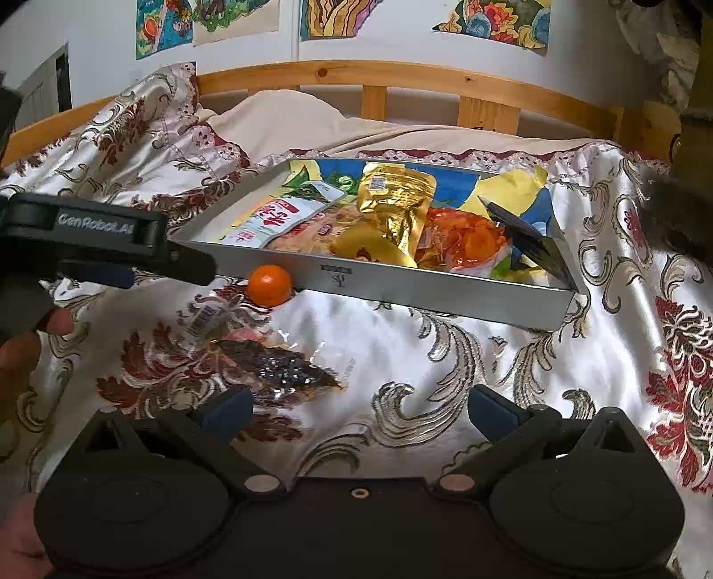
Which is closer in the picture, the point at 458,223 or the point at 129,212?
the point at 129,212

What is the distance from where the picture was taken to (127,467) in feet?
0.166

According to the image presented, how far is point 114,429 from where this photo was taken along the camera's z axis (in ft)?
0.212

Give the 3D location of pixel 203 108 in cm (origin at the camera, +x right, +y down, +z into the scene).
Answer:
(-37.7, -47.6, 62.8)

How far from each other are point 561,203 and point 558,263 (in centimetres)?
21.9

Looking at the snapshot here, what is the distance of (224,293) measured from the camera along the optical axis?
0.248 m

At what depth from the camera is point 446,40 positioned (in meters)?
0.490

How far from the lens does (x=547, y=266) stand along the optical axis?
0.661 feet

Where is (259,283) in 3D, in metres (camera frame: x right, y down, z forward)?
(-0.074, -0.018, 0.235)

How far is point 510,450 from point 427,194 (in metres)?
0.227

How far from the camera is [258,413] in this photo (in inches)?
7.10

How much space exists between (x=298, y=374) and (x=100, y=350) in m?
0.168

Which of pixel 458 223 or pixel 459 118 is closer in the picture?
pixel 458 223

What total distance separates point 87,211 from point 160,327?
146 mm

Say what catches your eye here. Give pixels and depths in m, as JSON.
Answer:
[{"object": "metal tray", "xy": [428, 290], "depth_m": 0.219}, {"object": "gold pouch", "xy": [397, 201], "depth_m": 0.252}, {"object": "candy", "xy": [286, 367], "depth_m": 0.204}, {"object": "flowery bed cover", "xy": [446, 356], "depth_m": 0.201}, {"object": "orange wrapped snack", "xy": [473, 241], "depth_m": 0.207}]

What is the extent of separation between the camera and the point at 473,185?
0.386 m

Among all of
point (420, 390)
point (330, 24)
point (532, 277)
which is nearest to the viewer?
point (420, 390)

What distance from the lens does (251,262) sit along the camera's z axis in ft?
0.841
